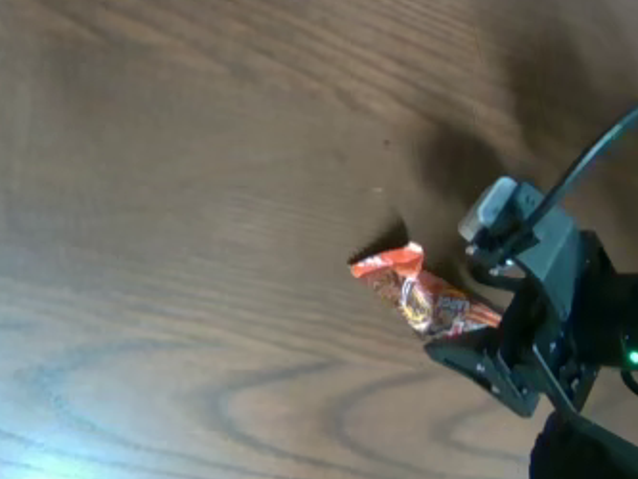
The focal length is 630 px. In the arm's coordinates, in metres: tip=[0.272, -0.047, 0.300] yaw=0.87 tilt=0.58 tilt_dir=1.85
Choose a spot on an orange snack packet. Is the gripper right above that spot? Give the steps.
Orange snack packet: pixel (439, 309)
Where the gripper would land: (59, 284)
Gap right in the image ≈ 0.267 m
Gap up in the image ≈ -0.021 m
Image right, in the arm's axes = (cos(yaw), sin(yaw)) = (cos(0.87), sin(0.87)) = (0.645, 0.764)
Image up, in the arm's axes = (-sin(yaw), cos(yaw)) = (-0.764, 0.645)
Move = gap right × image right + gap up × image up = 0.267 × (0.645, 0.764) + (-0.021) × (-0.764, 0.645) = (0.188, 0.190) m
Target = tip + move = (0.272, -0.047) + (0.188, 0.190) = (0.460, 0.143) m
Length of the move = √(0.188² + 0.190²) = 0.267 m
Lined up (within 0.02 m)? 0.267 ≥ 0.02, so no
